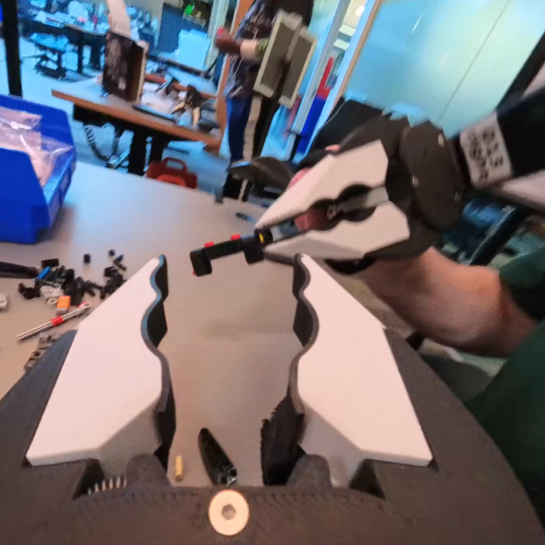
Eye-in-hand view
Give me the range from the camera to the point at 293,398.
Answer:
7.1 centimetres
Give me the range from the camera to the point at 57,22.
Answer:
437.8 centimetres
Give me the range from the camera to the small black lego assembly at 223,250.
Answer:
17.0 centimetres
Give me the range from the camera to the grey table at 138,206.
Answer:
48.5 centimetres
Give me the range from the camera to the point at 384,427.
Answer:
6.7 centimetres
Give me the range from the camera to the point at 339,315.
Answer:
9.9 centimetres
